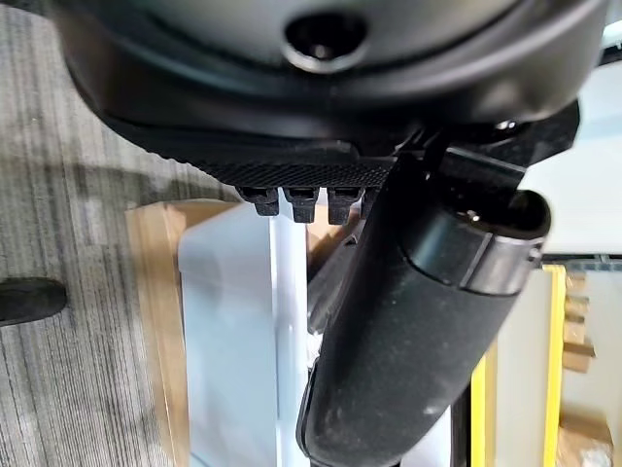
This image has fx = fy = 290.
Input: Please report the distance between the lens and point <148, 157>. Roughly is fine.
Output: Somewhere near 0.57 m.
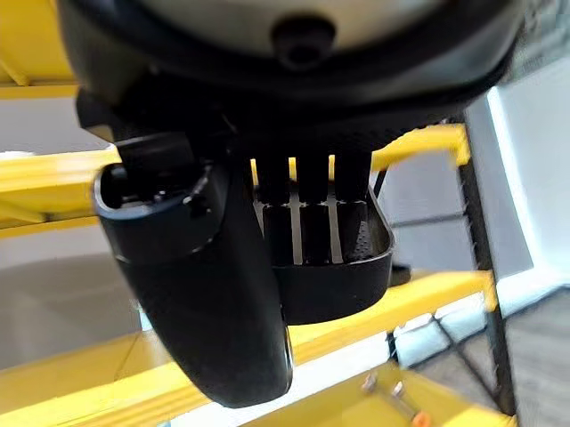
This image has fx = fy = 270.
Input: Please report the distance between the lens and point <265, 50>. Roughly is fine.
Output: Somewhere near 0.04 m.
